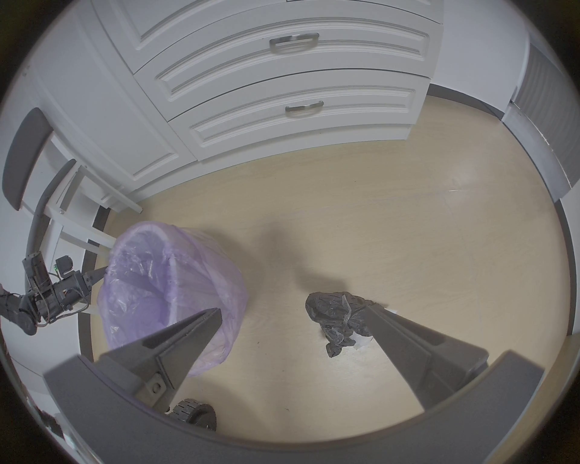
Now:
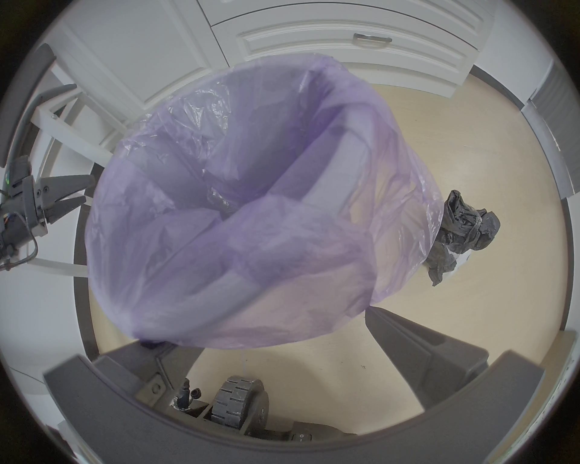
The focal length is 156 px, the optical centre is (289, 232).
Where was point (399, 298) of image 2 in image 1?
[310, 360]
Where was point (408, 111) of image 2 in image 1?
[348, 173]
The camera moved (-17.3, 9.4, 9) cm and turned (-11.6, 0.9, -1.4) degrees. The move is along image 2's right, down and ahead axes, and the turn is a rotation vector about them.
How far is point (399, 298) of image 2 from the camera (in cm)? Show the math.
In image 1: (310, 360)
Lens distortion: too large to triangulate
Depth by eye ≈ 24.7 cm
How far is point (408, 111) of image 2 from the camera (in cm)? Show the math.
In image 1: (348, 173)
Lens distortion: too large to triangulate
Depth by eye ≈ 32.1 cm
